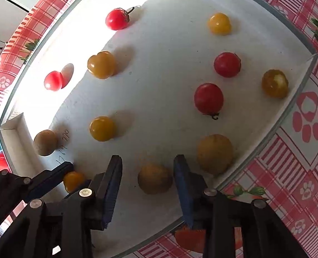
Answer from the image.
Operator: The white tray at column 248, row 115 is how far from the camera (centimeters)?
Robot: 11.9 centimeters, roughly.
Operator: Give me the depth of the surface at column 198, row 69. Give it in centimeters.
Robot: About 12.8 centimeters.
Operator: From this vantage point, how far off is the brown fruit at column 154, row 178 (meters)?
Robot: That's 0.117 meters.
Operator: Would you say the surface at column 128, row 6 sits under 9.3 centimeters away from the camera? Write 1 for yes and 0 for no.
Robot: 0
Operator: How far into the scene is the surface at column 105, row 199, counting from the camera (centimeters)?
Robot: The depth is 7.7 centimeters.
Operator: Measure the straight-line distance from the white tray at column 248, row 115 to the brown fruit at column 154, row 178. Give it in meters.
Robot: That's roughly 0.085 meters.
